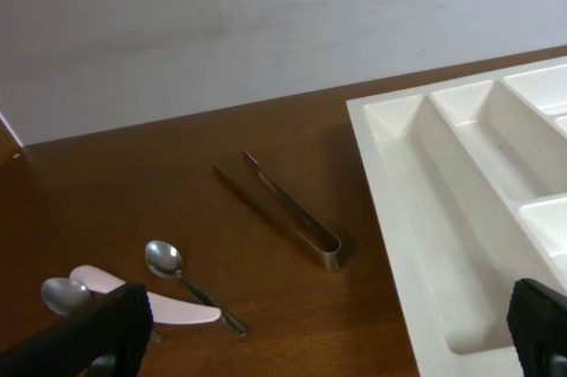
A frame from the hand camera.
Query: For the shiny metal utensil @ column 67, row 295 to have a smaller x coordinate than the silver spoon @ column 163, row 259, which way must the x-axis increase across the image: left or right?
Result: Right
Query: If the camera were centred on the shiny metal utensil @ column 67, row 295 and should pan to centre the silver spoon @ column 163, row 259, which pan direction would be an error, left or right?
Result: Left
